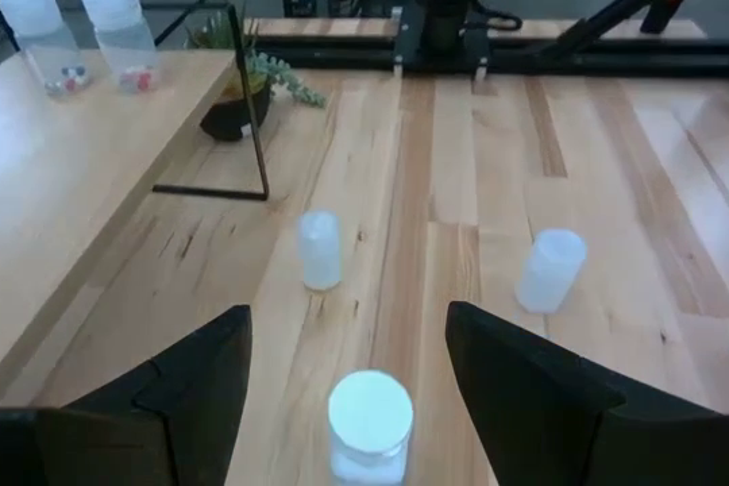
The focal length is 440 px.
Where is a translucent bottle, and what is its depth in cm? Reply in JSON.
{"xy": [43, 35], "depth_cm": 28.4}
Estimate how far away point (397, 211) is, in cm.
41.8
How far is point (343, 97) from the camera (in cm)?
57.3
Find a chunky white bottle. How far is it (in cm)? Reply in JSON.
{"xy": [554, 263], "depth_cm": 29.2}
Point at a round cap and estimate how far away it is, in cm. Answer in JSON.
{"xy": [371, 413], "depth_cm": 20.0}
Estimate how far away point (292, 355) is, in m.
0.32
